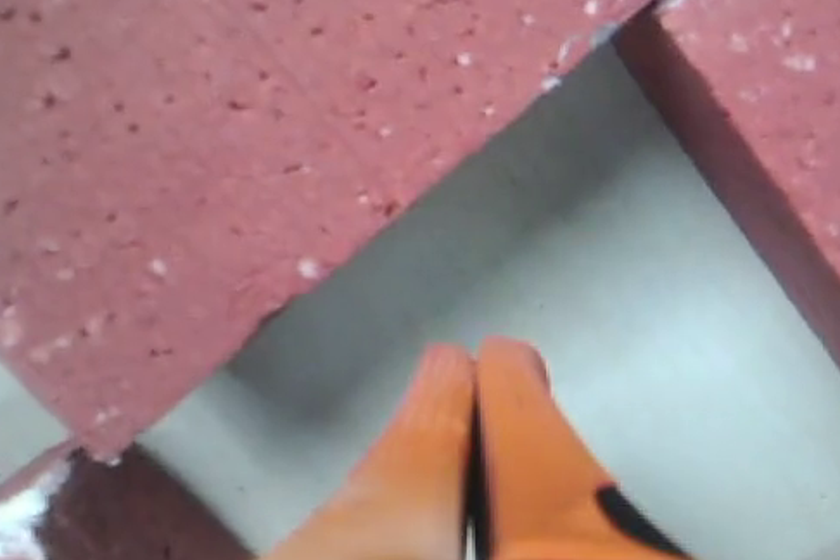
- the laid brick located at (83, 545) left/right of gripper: left
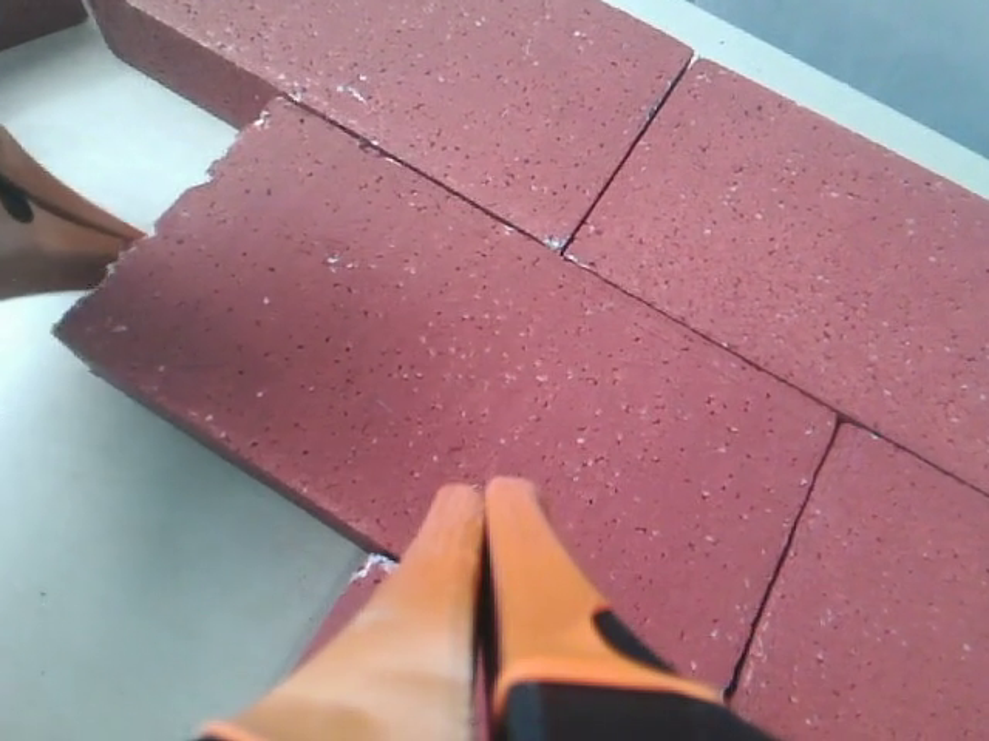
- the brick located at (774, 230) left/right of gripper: right
